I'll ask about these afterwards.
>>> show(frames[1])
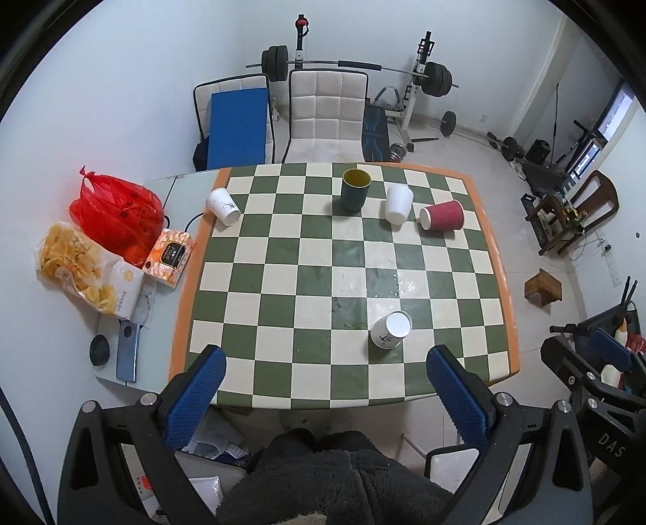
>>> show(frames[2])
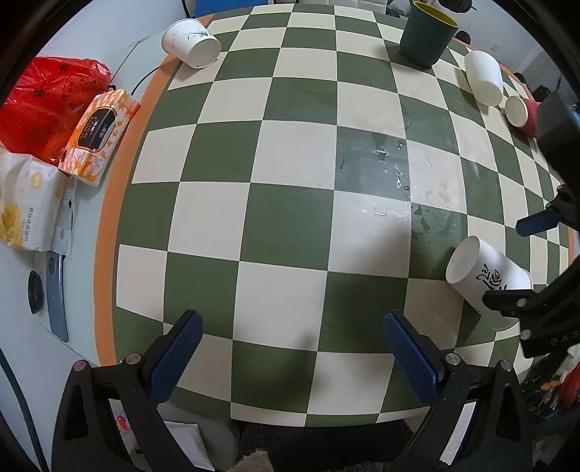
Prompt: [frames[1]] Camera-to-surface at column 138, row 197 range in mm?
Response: About 507 millimeters.

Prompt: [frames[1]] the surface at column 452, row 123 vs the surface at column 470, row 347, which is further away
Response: The surface at column 452, row 123.

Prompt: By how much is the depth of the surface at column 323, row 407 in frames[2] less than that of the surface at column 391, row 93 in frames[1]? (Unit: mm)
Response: 1699 millimeters.

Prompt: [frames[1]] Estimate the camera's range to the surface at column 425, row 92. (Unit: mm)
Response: About 1541 millimeters.

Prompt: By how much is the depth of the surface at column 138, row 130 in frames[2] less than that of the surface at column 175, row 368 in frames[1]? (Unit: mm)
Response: 232 millimeters.

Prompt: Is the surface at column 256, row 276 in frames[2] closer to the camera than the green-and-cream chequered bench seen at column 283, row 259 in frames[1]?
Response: Yes.

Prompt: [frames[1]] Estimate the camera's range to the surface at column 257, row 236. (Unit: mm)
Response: About 602 millimeters.

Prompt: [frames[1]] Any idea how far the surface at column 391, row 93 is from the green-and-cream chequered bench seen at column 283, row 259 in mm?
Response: About 2266 millimeters.

